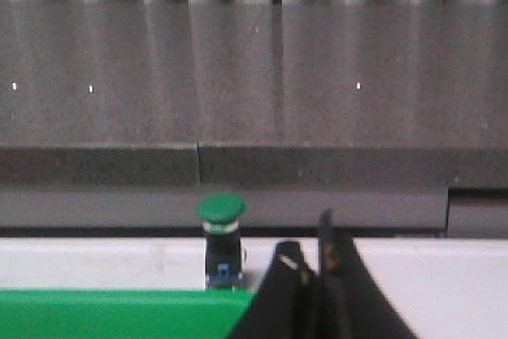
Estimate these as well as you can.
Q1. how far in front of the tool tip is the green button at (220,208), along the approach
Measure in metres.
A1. The green button at (220,208): 0.347 metres.

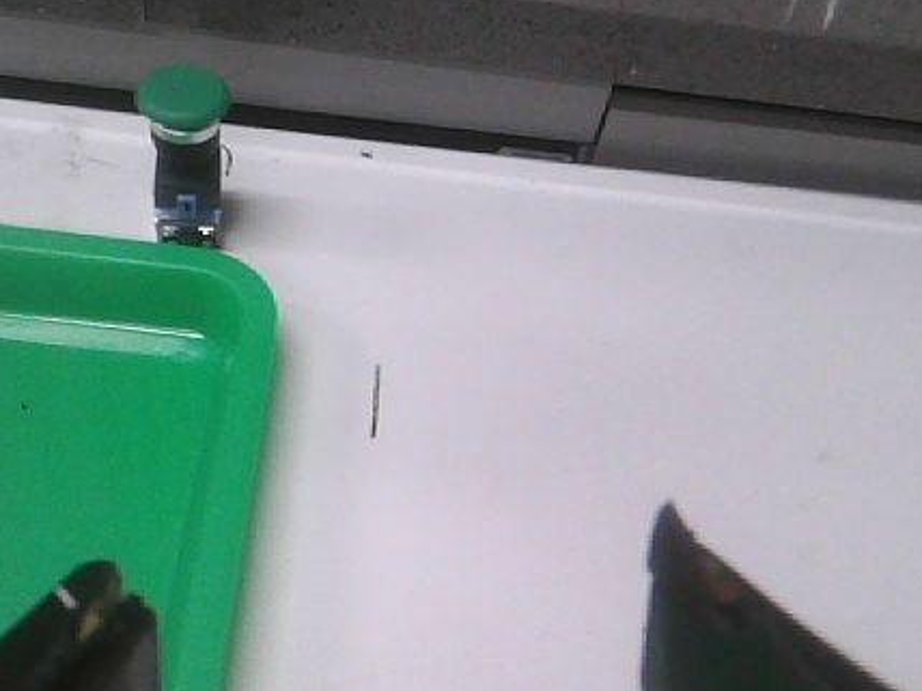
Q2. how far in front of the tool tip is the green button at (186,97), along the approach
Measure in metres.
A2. The green button at (186,97): 0.346 metres.

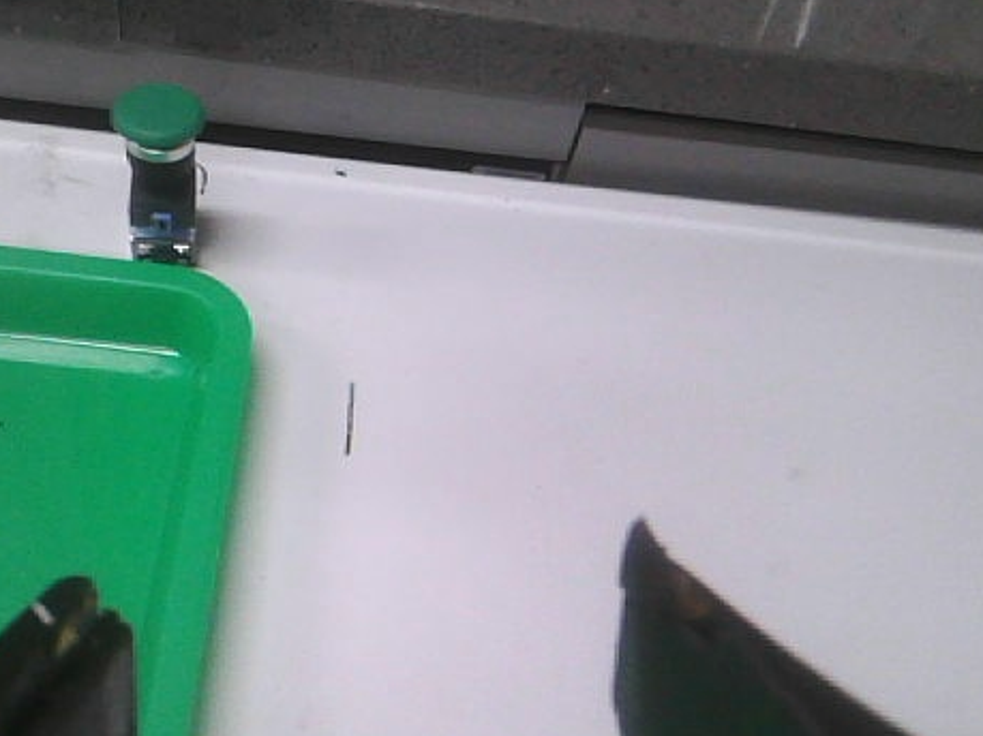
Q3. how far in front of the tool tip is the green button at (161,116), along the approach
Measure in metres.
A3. The green button at (161,116): 0.346 metres.

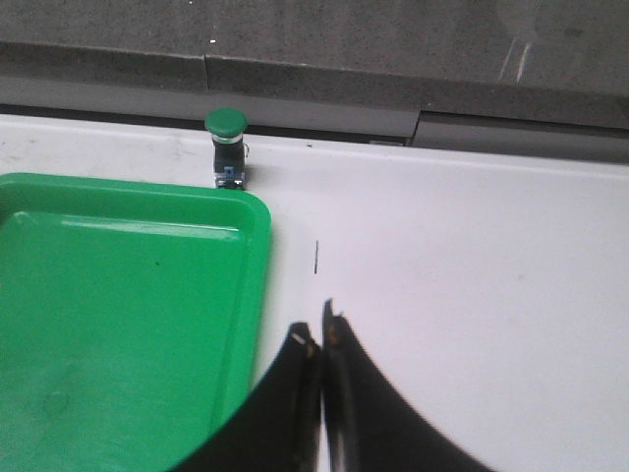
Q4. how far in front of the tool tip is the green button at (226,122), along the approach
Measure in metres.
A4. The green button at (226,122): 0.349 metres.

